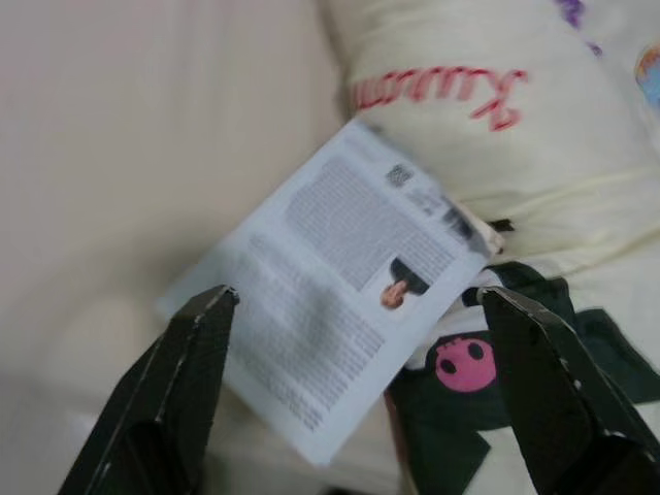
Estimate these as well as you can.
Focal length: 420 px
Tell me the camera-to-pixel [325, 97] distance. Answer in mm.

Approx. 331 mm

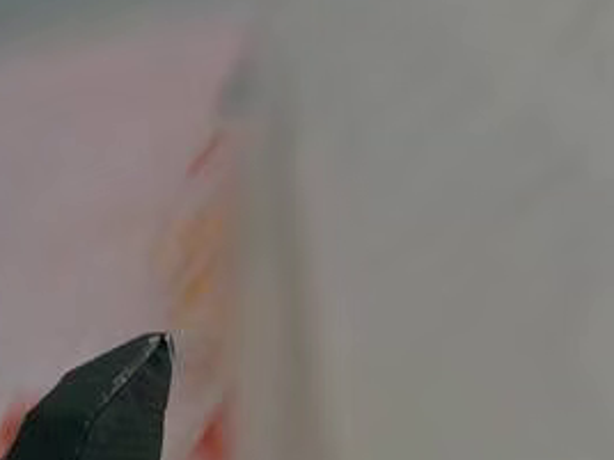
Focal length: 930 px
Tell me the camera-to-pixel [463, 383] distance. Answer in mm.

Approx. 452 mm

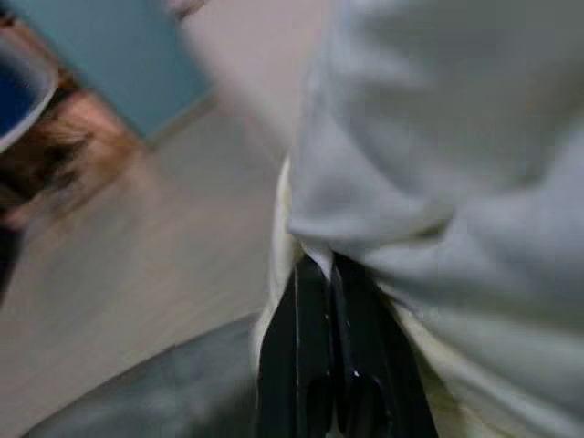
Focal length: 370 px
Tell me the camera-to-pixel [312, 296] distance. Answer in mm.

Approx. 79 mm

